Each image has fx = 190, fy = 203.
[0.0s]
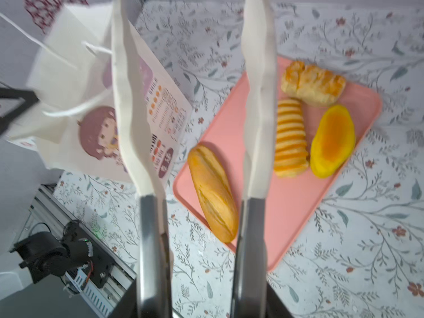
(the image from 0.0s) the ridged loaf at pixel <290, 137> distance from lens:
35 cm.
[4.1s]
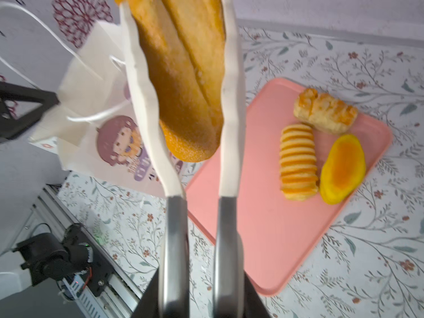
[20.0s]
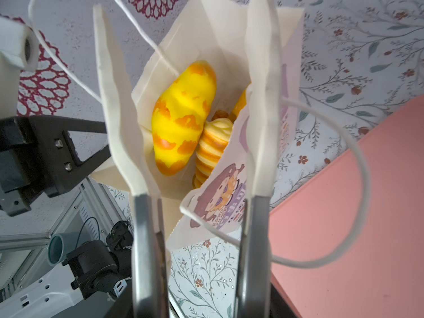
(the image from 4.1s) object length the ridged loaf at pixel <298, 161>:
15 cm.
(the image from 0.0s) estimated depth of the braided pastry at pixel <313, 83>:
35 cm.
